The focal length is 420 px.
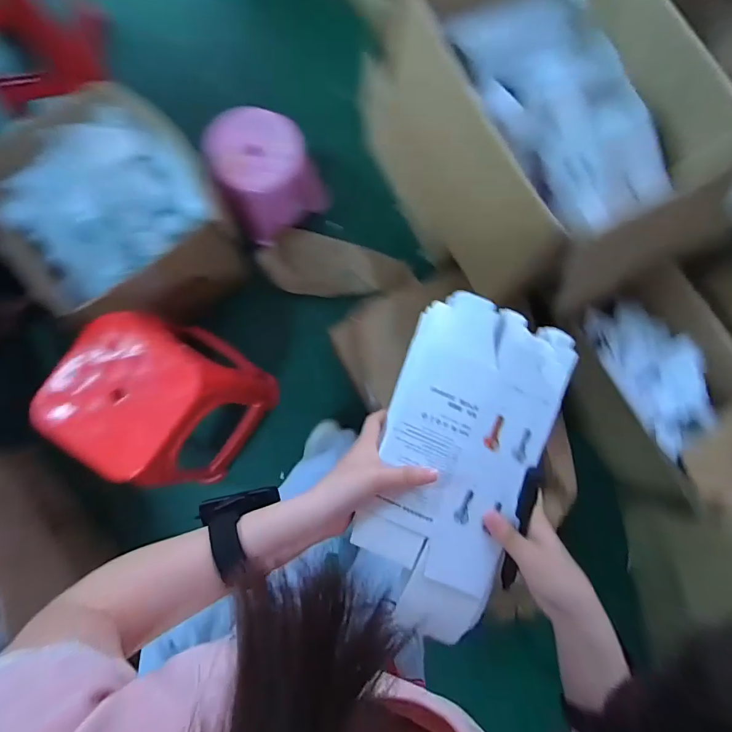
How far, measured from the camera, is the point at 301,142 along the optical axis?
3.782 feet

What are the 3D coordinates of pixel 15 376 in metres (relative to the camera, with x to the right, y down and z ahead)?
(-1.082, 0.033, 1.305)

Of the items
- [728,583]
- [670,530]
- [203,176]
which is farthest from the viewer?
[203,176]

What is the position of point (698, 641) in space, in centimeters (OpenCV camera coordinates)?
(73.5, 60.8, 93.4)

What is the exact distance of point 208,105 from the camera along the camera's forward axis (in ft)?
3.49

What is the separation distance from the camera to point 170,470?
90.6cm

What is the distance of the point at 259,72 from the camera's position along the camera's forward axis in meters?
1.06

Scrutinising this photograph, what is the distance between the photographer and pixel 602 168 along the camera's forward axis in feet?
2.43

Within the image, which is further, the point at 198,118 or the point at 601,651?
the point at 198,118

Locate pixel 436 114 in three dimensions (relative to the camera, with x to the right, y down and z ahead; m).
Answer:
(0.118, -0.421, 0.708)

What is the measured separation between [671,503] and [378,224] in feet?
3.28

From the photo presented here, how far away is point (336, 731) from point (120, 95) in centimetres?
138.6

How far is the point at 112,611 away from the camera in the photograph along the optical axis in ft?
0.95

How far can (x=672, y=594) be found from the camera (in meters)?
0.98

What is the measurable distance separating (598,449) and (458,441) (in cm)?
100.4

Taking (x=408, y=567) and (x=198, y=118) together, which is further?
(x=198, y=118)

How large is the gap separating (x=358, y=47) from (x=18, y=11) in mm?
1003

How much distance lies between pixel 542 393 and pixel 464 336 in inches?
3.51

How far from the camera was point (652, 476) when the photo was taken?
95.0cm

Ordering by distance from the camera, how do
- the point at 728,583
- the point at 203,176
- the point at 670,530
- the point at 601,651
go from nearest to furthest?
the point at 601,651 < the point at 728,583 < the point at 670,530 < the point at 203,176

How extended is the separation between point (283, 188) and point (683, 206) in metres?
0.99

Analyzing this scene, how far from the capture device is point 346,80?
1.07 meters
